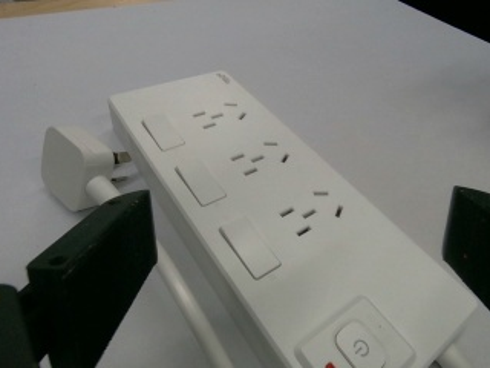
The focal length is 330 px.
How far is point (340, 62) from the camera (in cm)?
33.2
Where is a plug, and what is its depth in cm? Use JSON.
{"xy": [77, 166], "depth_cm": 15.6}
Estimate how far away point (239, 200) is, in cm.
16.2
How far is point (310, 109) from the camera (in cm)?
26.6
